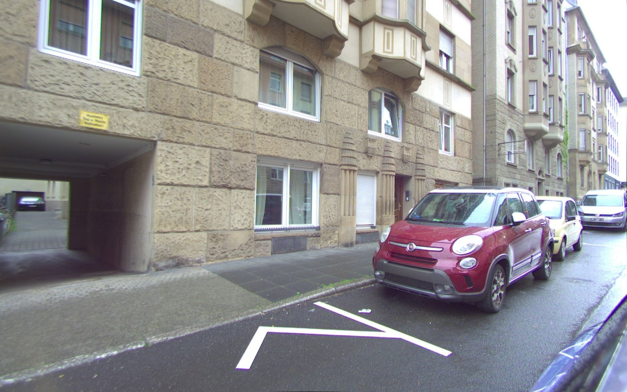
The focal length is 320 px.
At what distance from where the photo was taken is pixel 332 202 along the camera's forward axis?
8.69 metres

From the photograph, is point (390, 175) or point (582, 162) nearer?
point (390, 175)

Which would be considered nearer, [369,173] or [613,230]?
[369,173]

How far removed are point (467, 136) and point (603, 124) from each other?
35.4m

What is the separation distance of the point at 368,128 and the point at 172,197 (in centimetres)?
661

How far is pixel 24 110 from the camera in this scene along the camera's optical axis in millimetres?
4671

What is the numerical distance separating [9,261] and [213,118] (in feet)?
27.1

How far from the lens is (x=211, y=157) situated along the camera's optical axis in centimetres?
652

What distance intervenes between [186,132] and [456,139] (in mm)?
11378

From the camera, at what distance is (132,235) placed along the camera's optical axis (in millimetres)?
7030

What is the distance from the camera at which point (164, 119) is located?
232 inches

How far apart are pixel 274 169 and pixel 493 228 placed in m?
6.37

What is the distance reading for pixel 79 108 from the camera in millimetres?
5082

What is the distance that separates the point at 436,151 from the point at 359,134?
4438 mm

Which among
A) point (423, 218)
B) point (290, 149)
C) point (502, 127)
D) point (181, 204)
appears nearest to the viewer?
point (423, 218)

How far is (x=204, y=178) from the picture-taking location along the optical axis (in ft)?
21.0

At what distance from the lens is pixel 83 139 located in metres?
6.16

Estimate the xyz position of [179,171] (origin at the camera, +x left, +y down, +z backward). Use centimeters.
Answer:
(244, -37, -609)

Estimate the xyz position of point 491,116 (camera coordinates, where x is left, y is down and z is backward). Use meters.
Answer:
(-9.46, -3.79, -16.78)

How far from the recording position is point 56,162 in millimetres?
9168

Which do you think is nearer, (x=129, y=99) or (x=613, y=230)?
(x=129, y=99)

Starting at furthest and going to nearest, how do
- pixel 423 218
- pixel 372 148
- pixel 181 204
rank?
pixel 372 148, pixel 181 204, pixel 423 218

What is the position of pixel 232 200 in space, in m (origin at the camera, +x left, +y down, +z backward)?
(1.61, 0.16, -6.81)
